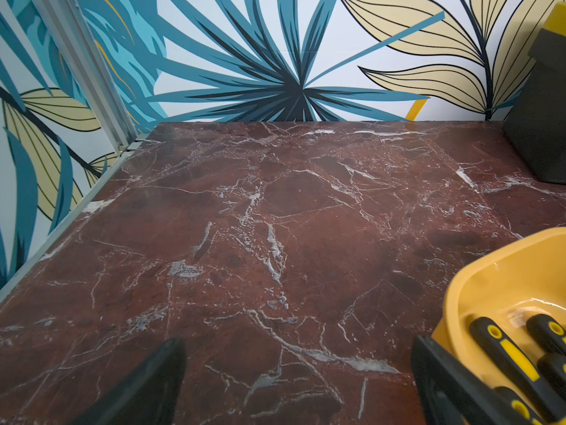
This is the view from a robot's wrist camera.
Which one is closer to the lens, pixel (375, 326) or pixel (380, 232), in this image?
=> pixel (375, 326)
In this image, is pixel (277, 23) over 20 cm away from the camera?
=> yes
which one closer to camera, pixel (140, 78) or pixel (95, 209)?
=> pixel (95, 209)
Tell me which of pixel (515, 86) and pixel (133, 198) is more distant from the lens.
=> pixel (515, 86)
